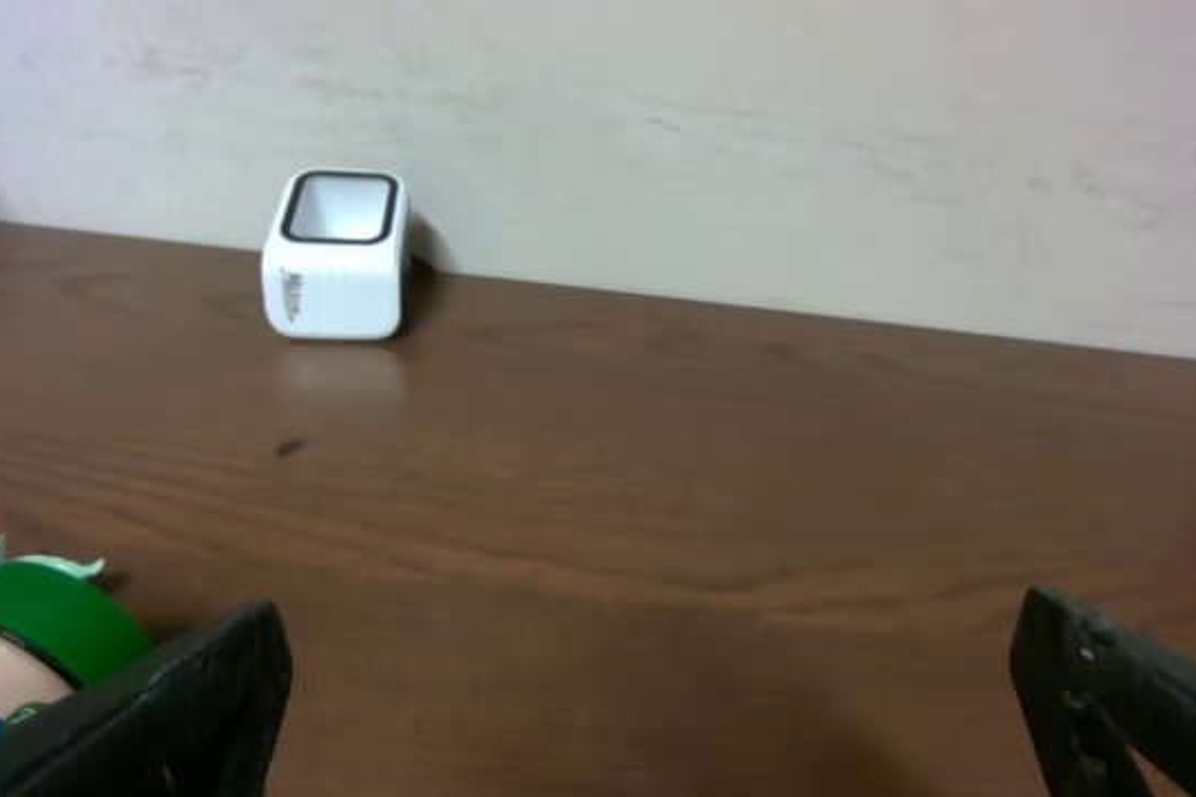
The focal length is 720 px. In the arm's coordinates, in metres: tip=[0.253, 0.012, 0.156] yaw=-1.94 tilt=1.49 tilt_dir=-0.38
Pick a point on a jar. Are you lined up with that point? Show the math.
Jar: at (16, 632)
Going straight down, the gripper lands: below the picture
Gap right in the picture ~ -0.171 m
Gap up in the picture ~ 0.077 m
Picture right, in the arm's axes = (cos(yaw), sin(yaw)) = (cos(-1.94), sin(-1.94)) = (-0.361, -0.933)
Picture up, in the arm's axes = (-sin(yaw), cos(yaw)) = (0.933, -0.361)
Move = gap right * picture right + gap up * picture up = -0.171 * (-0.361, -0.933) + 0.077 * (0.933, -0.361) = (0.134, 0.132) m
Target = tip + move = (0.253, 0.012) + (0.134, 0.132) = (0.387, 0.144) m
Distance to move = sqrt(0.134**2 + 0.132**2) = 0.188 m
Lined up (within 0.02 m)? 0.188 >= 0.02, so no
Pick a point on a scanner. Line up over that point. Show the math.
Scanner: at (335, 253)
Going straight down, the gripper lands: below the picture
Gap right in the picture ~ -0.190 m
Gap up in the picture ~ 0.377 m
Picture right, in the arm's axes = (cos(yaw), sin(yaw)) = (cos(-1.94), sin(-1.94)) = (-0.361, -0.933)
Picture up, in the arm's axes = (-sin(yaw), cos(yaw)) = (0.933, -0.361)
Move = gap right * picture right + gap up * picture up = -0.190 * (-0.361, -0.933) + 0.377 * (0.933, -0.361) = (0.420, 0.041) m
Target = tip + move = (0.253, 0.012) + (0.420, 0.041) = (0.673, 0.053) m
Distance to move = sqrt(0.420**2 + 0.041**2) = 0.422 m
Already lined up (within 0.02 m)? 0.422 >= 0.02, so no
